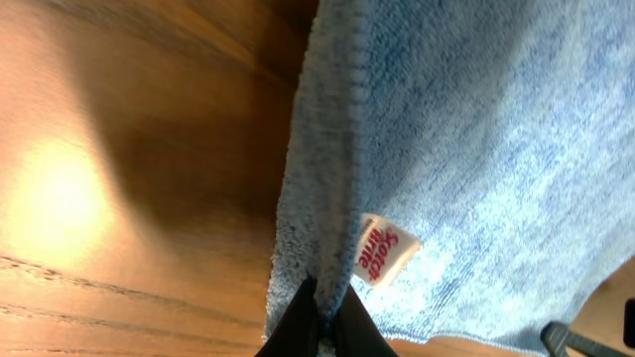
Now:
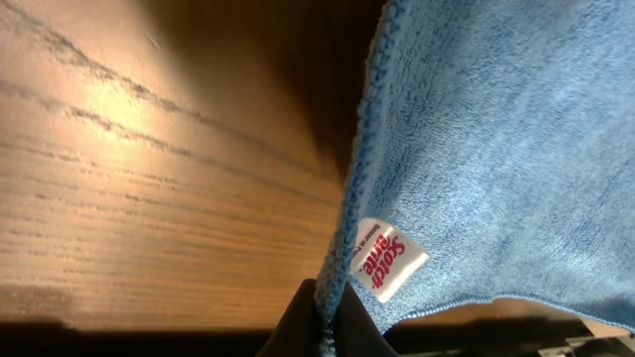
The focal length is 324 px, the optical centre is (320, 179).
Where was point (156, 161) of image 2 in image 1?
[69, 334]
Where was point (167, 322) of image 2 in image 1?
out of view
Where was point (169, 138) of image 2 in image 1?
[86, 311]
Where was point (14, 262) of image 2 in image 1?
out of view
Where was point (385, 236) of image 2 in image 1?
moved
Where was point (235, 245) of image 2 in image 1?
out of view
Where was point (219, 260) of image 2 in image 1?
out of view
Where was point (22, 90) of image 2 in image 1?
out of view
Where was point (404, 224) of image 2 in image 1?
moved
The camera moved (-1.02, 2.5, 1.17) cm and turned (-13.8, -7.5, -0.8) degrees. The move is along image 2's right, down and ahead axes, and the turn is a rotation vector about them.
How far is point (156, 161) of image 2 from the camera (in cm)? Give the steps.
In image 1: (69, 334)
Lens distortion: small
With the camera's turn undone = (69, 334) rotated by (13.8, 7.5, 0.8) degrees = (145, 235)
Disparity in y = 235 - 161 = 74 px
Pixels from centre = 235 - 179 = 56 px
Depth = (focal length * move down - pixels from centre * move ahead) / disparity = (324 * 2.5 - 56 * 1.17) / 74 = (810 - 65.52) / 74 = 744.48 / 74 = 10.1 cm
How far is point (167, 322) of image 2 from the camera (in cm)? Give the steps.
In image 1: out of view, so can't triangulate
Depth ~ 15.7 cm
